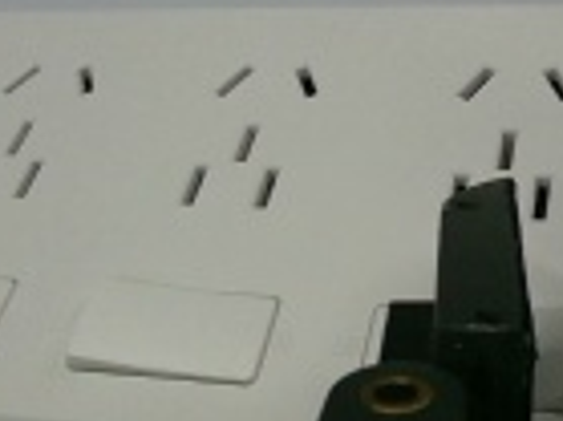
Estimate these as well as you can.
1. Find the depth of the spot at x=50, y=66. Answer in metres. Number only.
0.179
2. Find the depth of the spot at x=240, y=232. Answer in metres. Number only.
0.140
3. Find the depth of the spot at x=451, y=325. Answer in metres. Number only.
0.072
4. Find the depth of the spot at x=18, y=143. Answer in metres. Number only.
0.168
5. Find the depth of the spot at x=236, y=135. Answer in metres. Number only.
0.153
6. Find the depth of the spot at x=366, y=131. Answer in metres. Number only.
0.144
